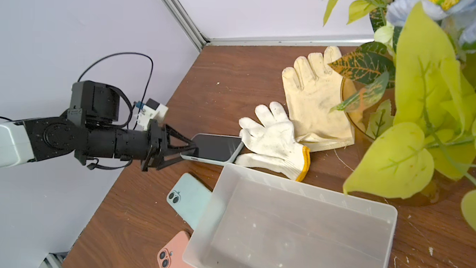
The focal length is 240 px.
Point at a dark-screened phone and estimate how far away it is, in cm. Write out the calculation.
Position in the image: (214, 148)
Edges: (211, 164), (214, 134)
Apparent span = sqrt((214 - 211)^2 + (164 - 134)^2) = 30 px
True span ≈ 7.2 cm
Distance = focal length * true span / apparent span = 240 * 7.2 / 30 = 57.6 cm
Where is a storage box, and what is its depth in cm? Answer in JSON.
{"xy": [296, 254], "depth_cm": 37.9}
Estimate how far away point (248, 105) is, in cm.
59.3
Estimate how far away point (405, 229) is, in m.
0.33
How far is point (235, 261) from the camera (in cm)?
41.7
